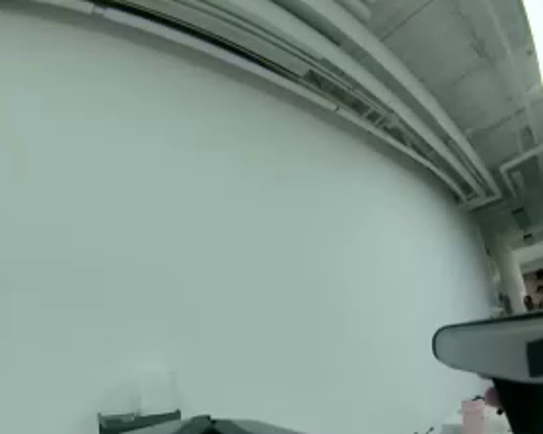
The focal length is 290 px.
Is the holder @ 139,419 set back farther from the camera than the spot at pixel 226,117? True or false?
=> False.
